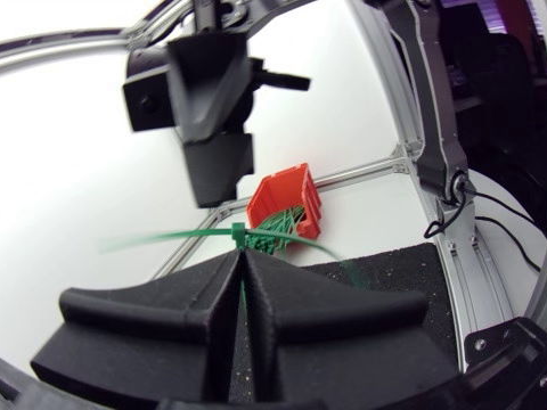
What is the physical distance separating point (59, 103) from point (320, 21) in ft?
2.518

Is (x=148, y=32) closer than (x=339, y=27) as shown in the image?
No

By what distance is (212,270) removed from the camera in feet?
0.249

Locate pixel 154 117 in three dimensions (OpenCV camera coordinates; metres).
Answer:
(-0.090, -0.066, 0.173)

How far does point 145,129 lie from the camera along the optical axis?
0.177m

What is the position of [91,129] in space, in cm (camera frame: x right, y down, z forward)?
(-51.3, -21.0, 57.9)

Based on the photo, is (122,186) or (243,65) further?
(122,186)

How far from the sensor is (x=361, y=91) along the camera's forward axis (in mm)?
660

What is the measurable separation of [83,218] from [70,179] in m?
0.108

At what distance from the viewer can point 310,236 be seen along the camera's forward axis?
59.7 cm

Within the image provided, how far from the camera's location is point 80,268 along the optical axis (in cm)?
49.3

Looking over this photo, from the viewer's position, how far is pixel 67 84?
50.3 cm

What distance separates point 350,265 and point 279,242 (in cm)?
15.0

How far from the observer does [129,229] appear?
65.3cm

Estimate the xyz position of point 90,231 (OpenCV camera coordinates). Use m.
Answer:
(-0.465, 0.079, 0.542)

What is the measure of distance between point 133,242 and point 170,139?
408 millimetres

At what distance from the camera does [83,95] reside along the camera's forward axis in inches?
21.84

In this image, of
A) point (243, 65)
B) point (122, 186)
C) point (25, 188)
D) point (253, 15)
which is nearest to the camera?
point (243, 65)

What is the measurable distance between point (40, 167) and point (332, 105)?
81.2cm

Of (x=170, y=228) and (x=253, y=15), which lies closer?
(x=253, y=15)

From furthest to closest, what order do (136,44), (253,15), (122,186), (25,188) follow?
1. (136,44)
2. (122,186)
3. (25,188)
4. (253,15)

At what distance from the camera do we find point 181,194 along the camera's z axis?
87.2 centimetres

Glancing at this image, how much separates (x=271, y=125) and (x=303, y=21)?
0.346m
